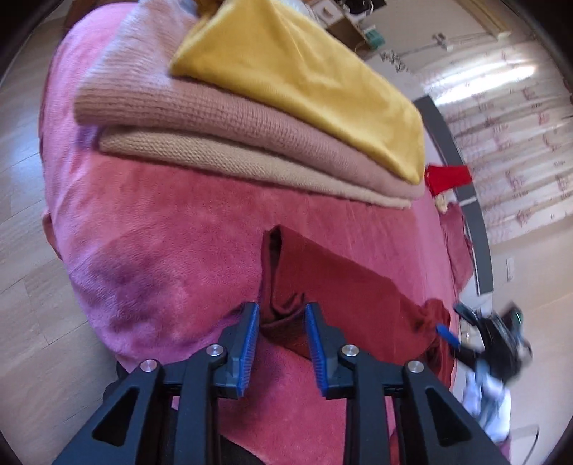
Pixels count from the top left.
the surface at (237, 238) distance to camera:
6 inches
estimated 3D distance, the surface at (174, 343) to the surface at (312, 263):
5 inches
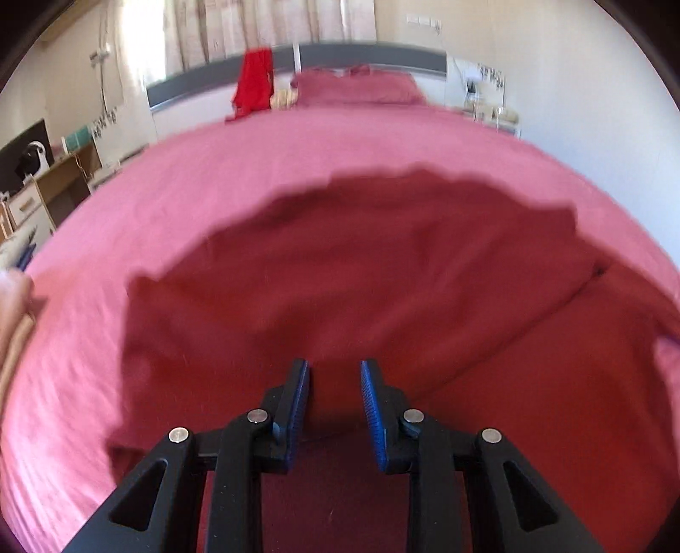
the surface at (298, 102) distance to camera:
39 inches
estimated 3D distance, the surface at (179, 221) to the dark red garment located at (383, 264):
9 inches
